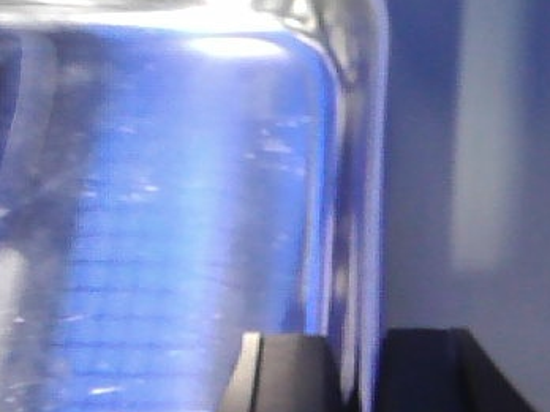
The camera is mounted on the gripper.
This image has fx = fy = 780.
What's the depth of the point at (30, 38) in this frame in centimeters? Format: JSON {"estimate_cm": 23.0}
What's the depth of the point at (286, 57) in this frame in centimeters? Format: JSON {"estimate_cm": 21.9}
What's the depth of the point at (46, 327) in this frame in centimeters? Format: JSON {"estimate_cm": 20.0}
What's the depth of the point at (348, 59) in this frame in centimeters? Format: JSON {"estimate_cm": 20.3}
